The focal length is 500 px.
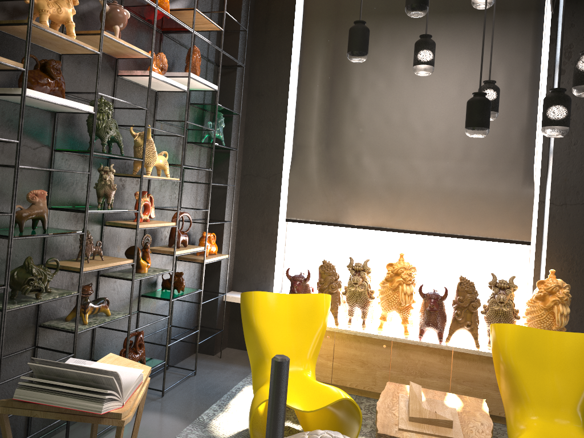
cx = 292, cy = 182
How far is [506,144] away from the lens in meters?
4.34

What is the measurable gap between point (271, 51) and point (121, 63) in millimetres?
1914

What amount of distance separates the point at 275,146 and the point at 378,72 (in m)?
1.21

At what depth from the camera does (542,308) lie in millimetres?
3570

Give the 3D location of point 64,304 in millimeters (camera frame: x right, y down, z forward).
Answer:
(-1389, 746, 3074)

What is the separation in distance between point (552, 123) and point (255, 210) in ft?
10.1

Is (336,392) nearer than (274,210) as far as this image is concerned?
Yes

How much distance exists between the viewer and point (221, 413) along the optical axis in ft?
11.6

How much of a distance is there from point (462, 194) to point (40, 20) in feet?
11.3

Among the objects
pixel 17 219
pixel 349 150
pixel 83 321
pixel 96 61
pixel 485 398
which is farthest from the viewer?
pixel 349 150

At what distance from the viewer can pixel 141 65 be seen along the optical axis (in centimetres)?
365

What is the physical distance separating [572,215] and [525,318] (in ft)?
3.05

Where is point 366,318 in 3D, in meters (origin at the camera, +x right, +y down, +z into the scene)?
(0.61, 1.10, 4.07)

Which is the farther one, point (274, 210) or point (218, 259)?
point (274, 210)

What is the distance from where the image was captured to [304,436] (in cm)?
255

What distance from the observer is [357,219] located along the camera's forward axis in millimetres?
4679

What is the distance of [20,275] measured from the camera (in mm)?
2461

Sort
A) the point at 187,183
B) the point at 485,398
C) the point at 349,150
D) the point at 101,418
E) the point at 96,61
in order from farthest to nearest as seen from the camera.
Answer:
1. the point at 349,150
2. the point at 187,183
3. the point at 485,398
4. the point at 96,61
5. the point at 101,418

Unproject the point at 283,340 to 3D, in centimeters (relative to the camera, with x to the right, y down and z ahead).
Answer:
(-6, 108, 345)

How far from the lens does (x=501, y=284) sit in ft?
12.1

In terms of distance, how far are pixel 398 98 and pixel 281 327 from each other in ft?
7.71

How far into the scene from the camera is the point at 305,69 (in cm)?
490

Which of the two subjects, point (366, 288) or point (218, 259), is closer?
point (366, 288)
